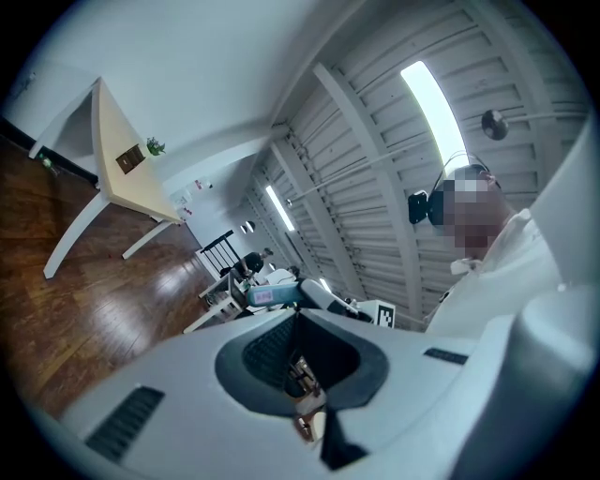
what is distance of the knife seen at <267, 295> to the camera approximately 18.5 cm
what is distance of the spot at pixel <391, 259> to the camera approximately 228.1 cm
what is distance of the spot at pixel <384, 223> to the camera approximately 202.0 cm
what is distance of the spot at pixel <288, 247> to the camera approximately 454.3 cm
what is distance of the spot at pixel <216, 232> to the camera approximately 425.6 cm
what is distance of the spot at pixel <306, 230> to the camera approximately 413.0 cm
